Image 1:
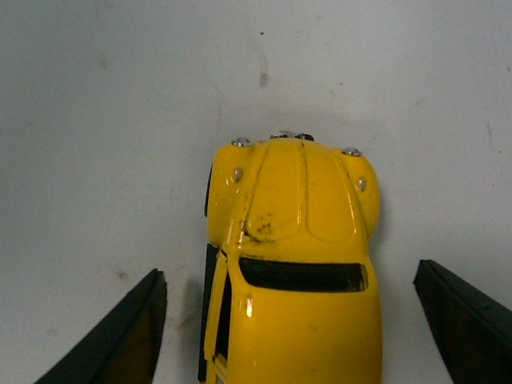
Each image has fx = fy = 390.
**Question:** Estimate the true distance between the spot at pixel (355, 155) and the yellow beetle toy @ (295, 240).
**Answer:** roughly 3.2 cm

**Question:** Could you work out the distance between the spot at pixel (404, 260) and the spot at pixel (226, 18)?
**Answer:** roughly 11.0 cm

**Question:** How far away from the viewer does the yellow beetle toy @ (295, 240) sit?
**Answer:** roughly 9.5 cm

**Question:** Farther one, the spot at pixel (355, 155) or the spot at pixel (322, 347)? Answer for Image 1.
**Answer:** the spot at pixel (355, 155)

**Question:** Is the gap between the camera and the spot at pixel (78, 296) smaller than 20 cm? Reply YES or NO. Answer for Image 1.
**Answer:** YES

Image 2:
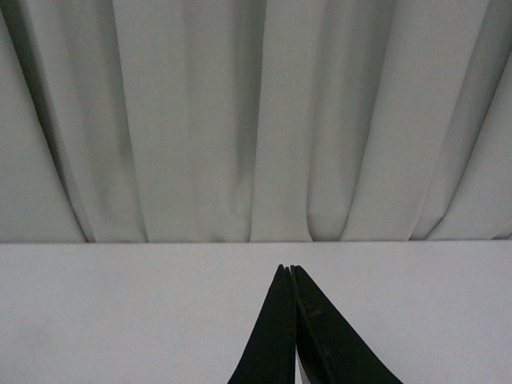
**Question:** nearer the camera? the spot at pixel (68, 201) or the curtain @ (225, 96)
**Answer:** the curtain @ (225, 96)

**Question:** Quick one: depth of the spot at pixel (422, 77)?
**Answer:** roughly 38.9 cm

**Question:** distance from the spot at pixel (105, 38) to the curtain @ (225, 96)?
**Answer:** roughly 13.2 cm

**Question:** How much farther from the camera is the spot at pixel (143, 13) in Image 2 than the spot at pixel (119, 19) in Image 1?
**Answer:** 20.6 cm

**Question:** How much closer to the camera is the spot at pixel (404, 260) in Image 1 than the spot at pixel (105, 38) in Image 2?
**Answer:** 24.0 cm

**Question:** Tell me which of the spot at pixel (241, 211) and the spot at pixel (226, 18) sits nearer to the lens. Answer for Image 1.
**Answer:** the spot at pixel (241, 211)

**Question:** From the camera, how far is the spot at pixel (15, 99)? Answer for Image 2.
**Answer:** roughly 39.8 cm

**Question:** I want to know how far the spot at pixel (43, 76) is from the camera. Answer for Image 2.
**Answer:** roughly 38.7 cm

